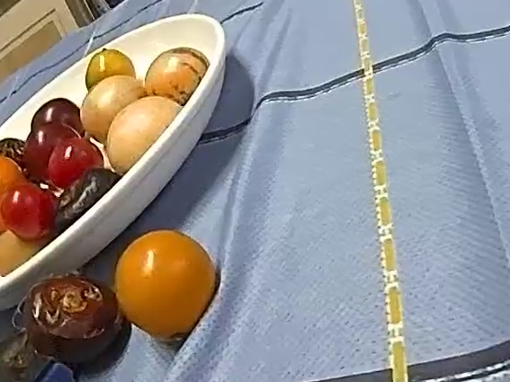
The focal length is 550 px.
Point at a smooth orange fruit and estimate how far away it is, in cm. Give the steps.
Pixel: (165, 280)
Edges: (136, 324), (191, 239)
Apparent size = sqrt((191 - 136)^2 + (324 - 239)^2) = 101 px
Actual size ≈ 3.7 cm
Distance from the camera = focal length * actual size / apparent size = 550 * 3.7 / 101 = 20.1 cm
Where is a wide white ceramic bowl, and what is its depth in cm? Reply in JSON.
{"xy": [65, 255], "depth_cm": 22.6}
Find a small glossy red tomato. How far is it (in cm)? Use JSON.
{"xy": [30, 207], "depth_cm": 24.6}
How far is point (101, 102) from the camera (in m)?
0.306
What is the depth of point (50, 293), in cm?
21.0
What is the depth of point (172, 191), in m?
0.278
